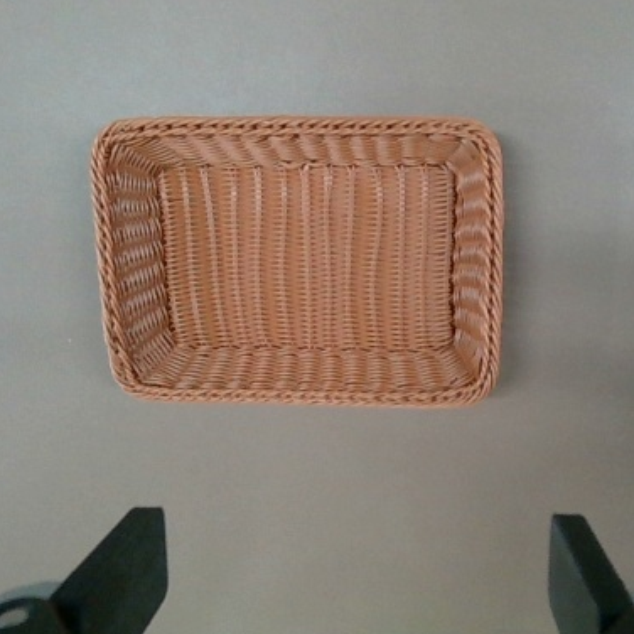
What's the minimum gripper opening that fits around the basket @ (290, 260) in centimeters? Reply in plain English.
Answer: The physical width of the basket @ (290, 260) comes out to 24.3 cm.
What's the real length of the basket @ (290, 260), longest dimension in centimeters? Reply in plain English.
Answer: The length of the basket @ (290, 260) is about 34.4 cm.
